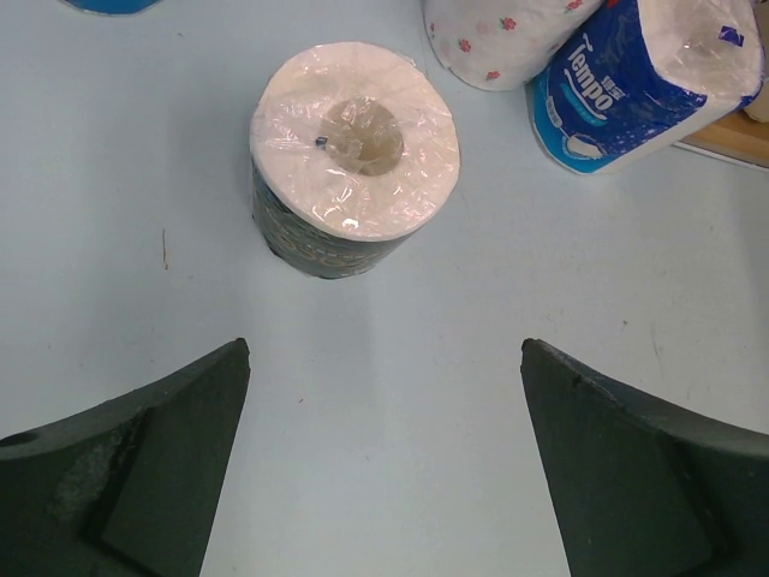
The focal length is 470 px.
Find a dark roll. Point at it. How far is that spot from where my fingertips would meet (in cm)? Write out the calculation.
Where the fingertips would meet: at (382, 348), depth ≈ 14.9 cm
Dark roll: at (355, 158), depth ≈ 21.6 cm
Ahead = object depth − fingertip depth = 21.6 − 14.9 = 6.7 cm
Right of the fingertips ≈ -1.4 cm
Down from the fingertips ≈ -7.9 cm
Total distance = √(ahead² + right² + down²) = √(6.7² + (-1.4)² + (-7.9)²) = 10.5 cm
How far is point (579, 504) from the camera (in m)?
0.105
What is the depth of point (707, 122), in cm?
30.2
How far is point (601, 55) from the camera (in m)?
0.295
